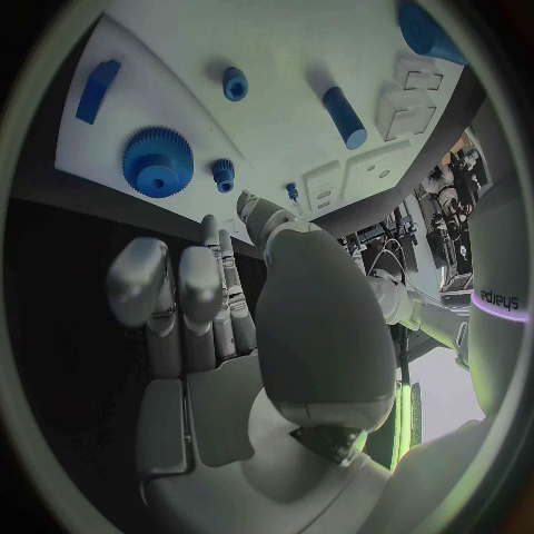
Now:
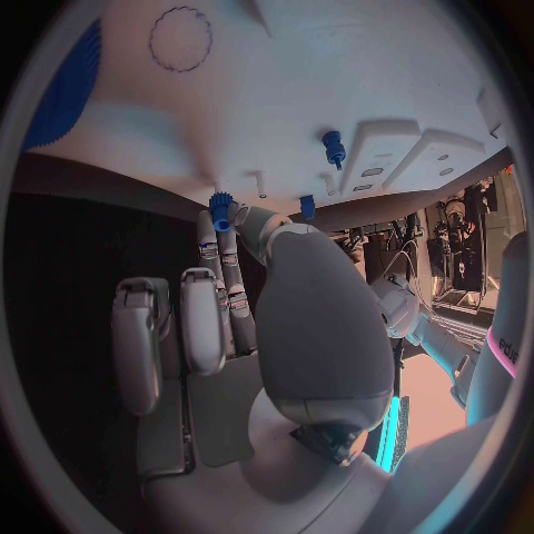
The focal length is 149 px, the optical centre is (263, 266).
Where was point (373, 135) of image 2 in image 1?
[312, 178]
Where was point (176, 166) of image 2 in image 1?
[212, 211]
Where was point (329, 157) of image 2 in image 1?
[289, 196]
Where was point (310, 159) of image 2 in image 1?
[283, 198]
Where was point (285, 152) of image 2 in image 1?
[268, 198]
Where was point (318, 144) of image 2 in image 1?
[284, 190]
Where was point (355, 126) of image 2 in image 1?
[300, 177]
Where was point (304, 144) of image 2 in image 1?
[276, 192]
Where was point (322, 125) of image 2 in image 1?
[283, 182]
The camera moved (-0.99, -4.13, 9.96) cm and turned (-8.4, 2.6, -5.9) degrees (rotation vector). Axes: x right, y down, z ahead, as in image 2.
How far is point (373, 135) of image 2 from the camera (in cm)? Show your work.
Same point in image 1: (312, 178)
Lens distortion: too large to triangulate
Estimated depth ≈ 7.4 cm
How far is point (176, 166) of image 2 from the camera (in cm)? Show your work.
Same point in image 1: (212, 211)
Lens distortion: too large to triangulate
Estimated depth ≈ 9.1 cm
